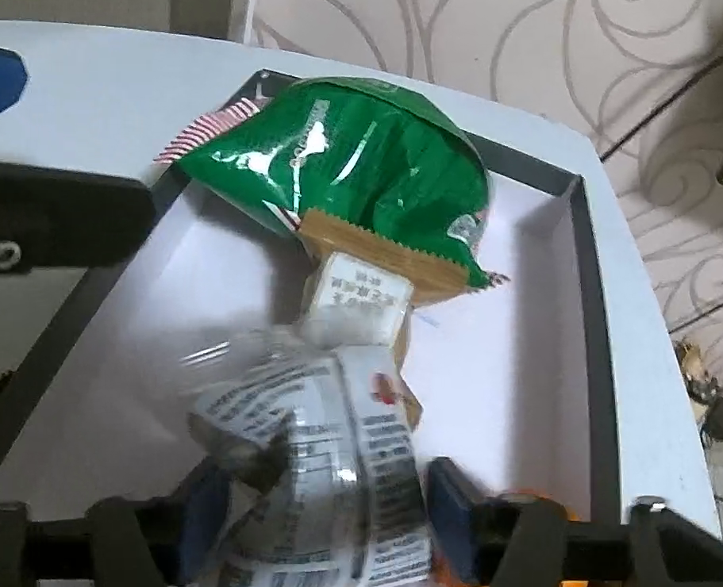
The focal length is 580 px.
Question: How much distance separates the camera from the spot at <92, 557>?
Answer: 70 mm

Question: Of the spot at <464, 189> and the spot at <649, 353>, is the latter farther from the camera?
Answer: Yes

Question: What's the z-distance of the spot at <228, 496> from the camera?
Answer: 120 mm

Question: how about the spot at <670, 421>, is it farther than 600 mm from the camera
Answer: No

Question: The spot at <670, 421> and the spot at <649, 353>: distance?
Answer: 40 mm

